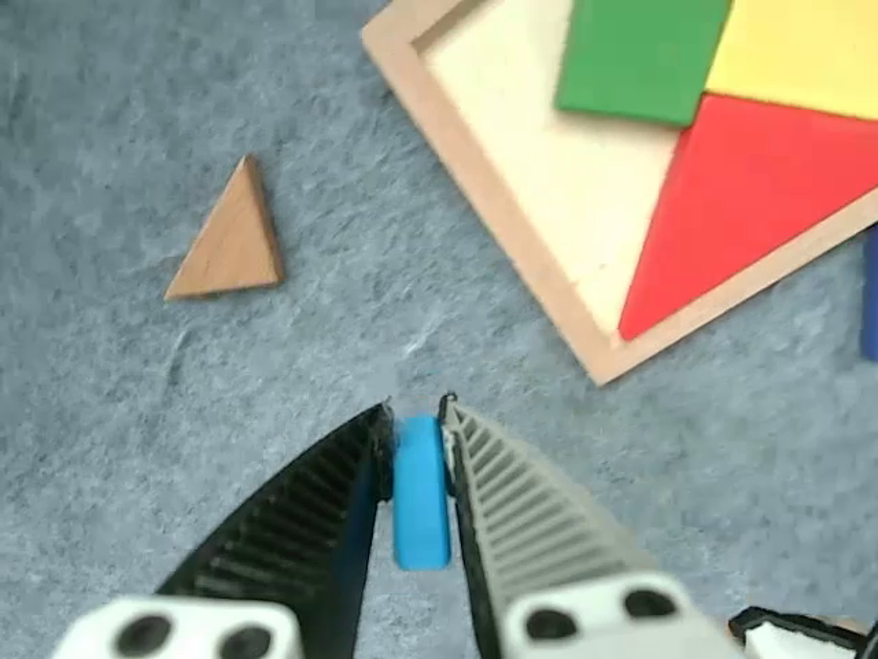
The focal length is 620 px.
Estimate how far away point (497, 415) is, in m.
0.208
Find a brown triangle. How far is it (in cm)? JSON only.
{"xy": [227, 247], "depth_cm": 17.2}
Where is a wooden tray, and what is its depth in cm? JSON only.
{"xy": [483, 192], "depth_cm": 16.6}
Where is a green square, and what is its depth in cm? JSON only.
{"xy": [644, 56], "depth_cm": 15.0}
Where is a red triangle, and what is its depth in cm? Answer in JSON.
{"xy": [748, 192], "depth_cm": 16.4}
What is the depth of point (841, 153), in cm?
16.0
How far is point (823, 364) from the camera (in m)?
0.199
